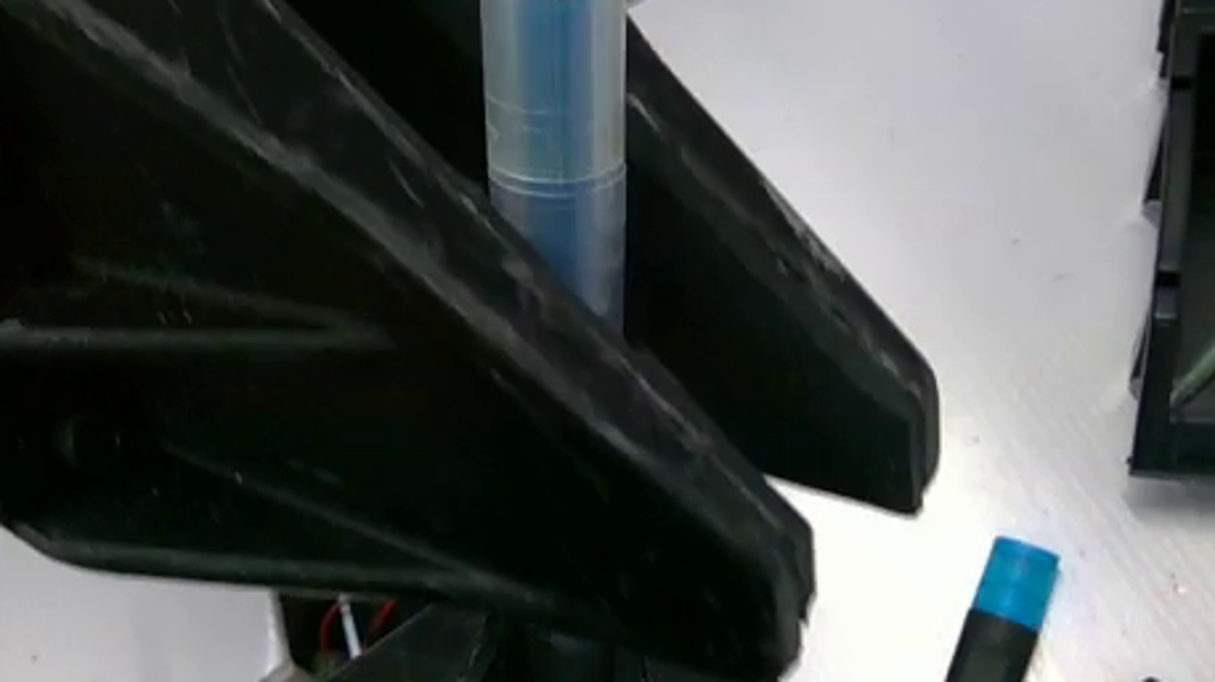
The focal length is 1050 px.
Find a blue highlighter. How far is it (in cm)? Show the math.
Location: (1006, 616)
Edge pixels: (964, 621), (1032, 644)
Apparent size = sqrt((1032 - 964)**2 + (644 - 621)**2) = 72 px
Actual size ~ 2.6 cm
Distance from the camera = focal length * actual size / apparent size = 1050 * 2.6 / 72 = 37.9 cm
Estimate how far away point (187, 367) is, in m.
0.094
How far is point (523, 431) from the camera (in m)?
0.075
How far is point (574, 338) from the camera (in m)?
0.072
